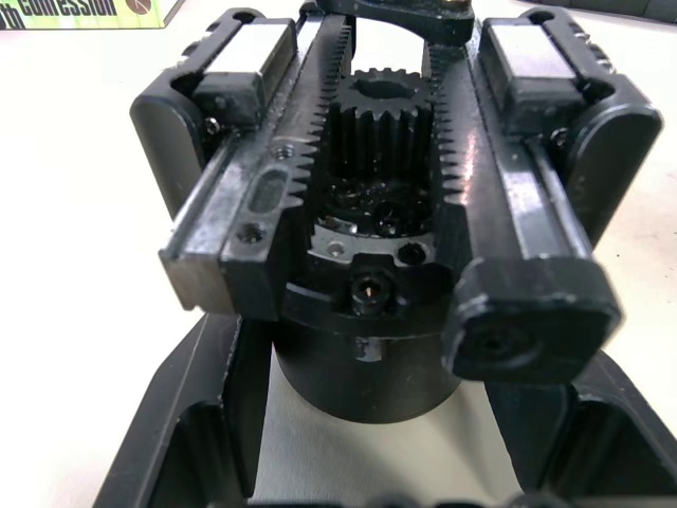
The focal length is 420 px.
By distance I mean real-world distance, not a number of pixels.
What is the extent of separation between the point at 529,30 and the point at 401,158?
0.03 meters

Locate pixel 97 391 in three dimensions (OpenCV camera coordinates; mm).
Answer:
(-55, 33, 96)

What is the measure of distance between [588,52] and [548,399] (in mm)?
53

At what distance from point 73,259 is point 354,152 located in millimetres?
101

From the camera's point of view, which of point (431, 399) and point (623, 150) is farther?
point (431, 399)

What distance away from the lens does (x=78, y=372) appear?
0.10 metres

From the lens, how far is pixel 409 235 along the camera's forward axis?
0.208 ft

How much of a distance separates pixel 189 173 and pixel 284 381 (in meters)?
0.06

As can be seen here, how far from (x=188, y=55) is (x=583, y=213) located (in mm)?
63

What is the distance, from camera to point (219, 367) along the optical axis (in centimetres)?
6.3

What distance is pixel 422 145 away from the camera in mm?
65

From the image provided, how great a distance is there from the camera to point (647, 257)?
0.13 m

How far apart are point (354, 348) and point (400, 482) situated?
0.116 ft

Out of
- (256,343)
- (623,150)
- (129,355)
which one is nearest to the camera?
(623,150)

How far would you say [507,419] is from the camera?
7.7 centimetres

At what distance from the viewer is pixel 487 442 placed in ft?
0.29

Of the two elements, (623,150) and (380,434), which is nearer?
(623,150)

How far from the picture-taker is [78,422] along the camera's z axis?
91 mm

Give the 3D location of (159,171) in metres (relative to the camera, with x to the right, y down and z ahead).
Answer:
(-0.027, -0.012, 0.064)

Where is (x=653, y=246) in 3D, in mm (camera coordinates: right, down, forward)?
(102, -1, 133)

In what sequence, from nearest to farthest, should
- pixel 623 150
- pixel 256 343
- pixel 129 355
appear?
pixel 623 150 → pixel 256 343 → pixel 129 355

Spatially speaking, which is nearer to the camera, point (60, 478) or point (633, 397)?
point (633, 397)

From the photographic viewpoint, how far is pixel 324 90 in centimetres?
6.3
